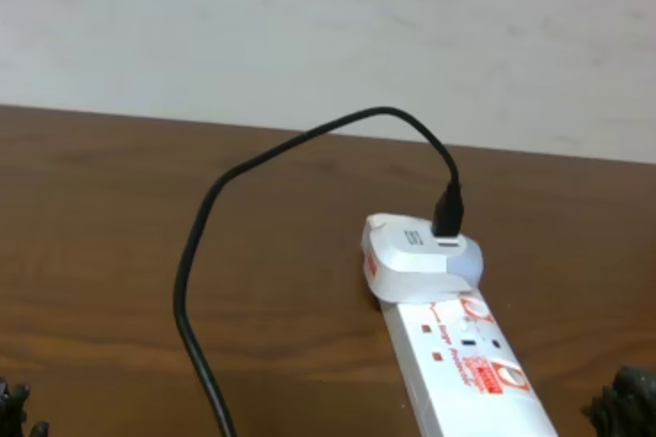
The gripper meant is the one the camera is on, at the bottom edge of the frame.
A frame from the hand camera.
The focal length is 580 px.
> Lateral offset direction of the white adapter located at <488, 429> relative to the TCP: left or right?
right
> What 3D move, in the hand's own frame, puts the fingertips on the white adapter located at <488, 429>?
9.1 centimetres to the right, 13.8 centimetres down, 14.1 centimetres forward
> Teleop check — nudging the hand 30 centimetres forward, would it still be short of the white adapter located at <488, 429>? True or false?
false
